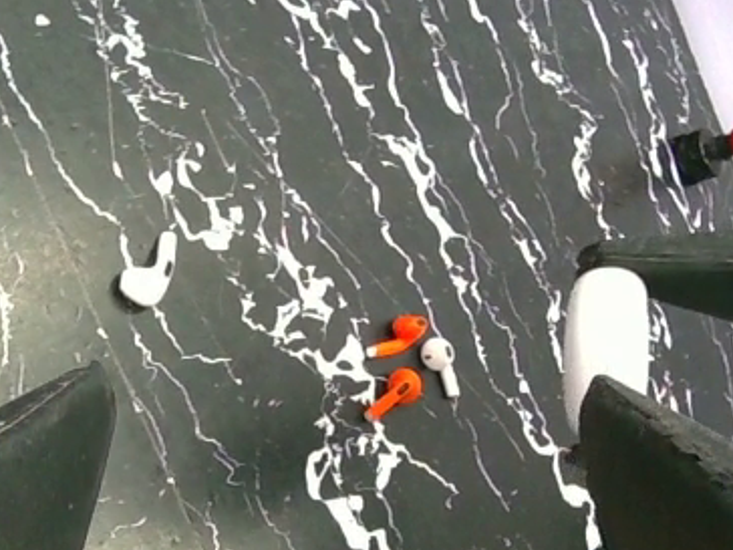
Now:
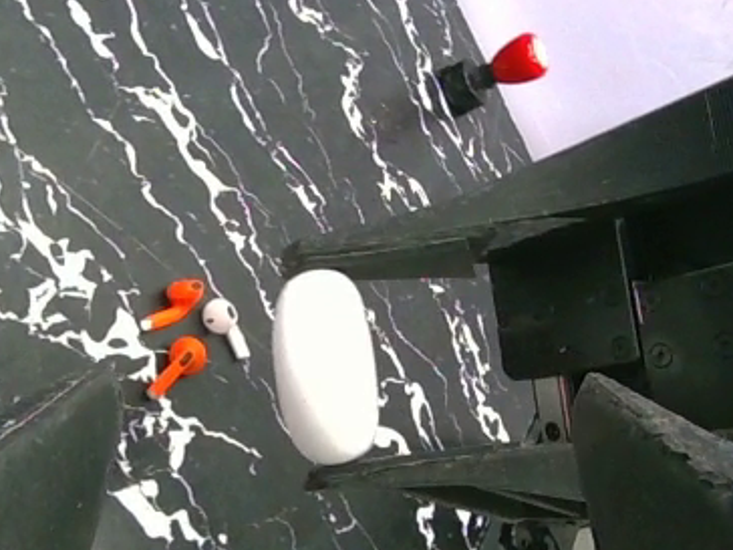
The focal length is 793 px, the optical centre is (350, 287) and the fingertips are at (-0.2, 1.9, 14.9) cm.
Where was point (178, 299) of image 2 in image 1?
[402, 332]
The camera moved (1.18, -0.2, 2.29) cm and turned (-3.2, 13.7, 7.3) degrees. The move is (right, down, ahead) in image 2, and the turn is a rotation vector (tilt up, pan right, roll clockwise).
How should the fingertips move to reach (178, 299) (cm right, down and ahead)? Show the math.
In image 1: (402, 332)
Lens distortion: small
With the camera's turn undone = (402, 332) rotated by (3.2, -13.7, -7.3) degrees = (214, 293)
Parallax in x = 214 - 178 = 36 px
Pixels from centre = 214 - 350 = -136 px
Depth = (focal length · move right - pixels from centre · move ahead) / parallax = (793 · 1.18 - (-136) · 2.29) / 36 = (935.74 - (-311.44)) / 36 = 1247.18 / 36 = 34.6 cm
Right of the camera = (x - centre x) · depth / focal length = (178 - 350) · 34.6 / 793 = -7.5 cm
Down from the camera = (y - centre y) · depth / focal length = (299 - 287) · 34.6 / 793 = 0.5 cm
Offset = (right, down, depth) - fingertips = (-7.5, 0.5, 34.6) - (-0.2, 1.9, 14.9) = (-7.3, -1.4, 19.7) cm
If I closed now, would that point be between the fingertips? no
